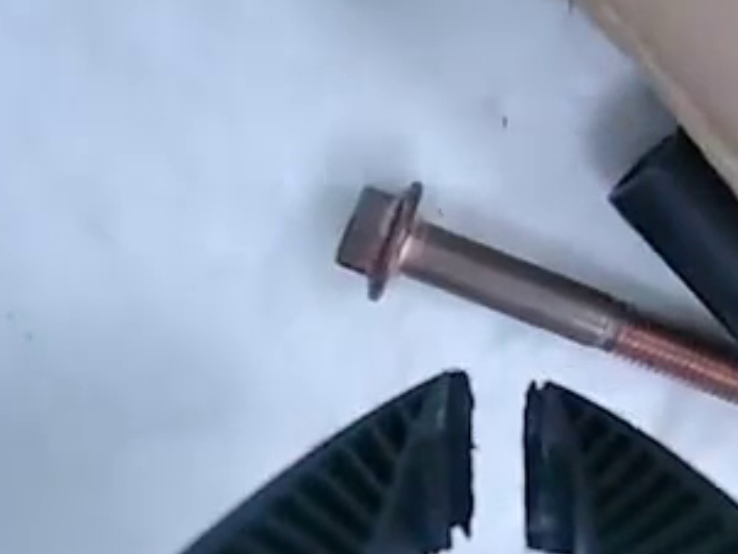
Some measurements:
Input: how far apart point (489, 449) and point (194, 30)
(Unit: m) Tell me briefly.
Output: approx 0.092 m
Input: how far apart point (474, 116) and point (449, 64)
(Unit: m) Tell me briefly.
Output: approx 0.010 m
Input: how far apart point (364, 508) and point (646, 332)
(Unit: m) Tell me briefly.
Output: approx 0.096 m
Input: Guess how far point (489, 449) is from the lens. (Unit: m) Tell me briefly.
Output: The camera is 0.205 m from point (489, 449).
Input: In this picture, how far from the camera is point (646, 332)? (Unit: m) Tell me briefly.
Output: It's 0.193 m away.
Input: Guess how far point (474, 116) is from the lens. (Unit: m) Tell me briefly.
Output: Roughly 0.194 m from the viewpoint.
